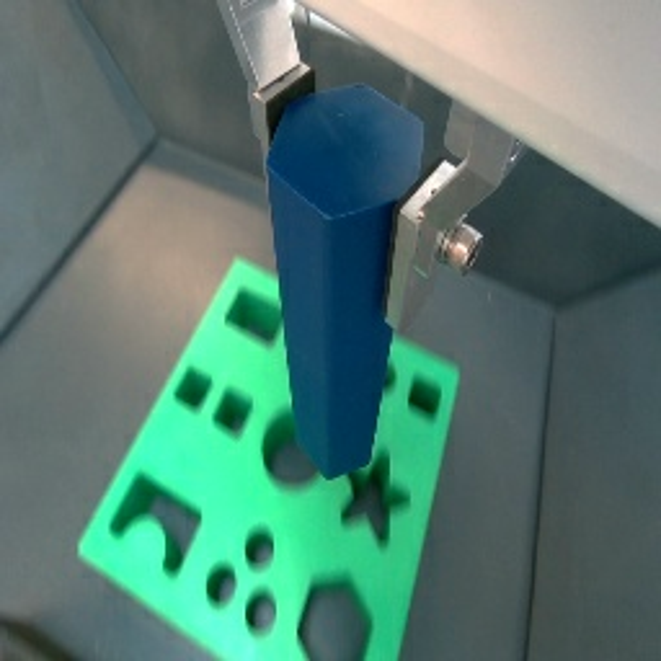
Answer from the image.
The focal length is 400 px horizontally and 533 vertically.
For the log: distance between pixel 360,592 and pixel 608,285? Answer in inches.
13.3 in
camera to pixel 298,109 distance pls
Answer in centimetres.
13.4 cm
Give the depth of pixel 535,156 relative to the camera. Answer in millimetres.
368 mm
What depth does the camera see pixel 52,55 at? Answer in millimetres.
472 mm
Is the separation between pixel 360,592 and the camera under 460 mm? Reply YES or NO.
YES
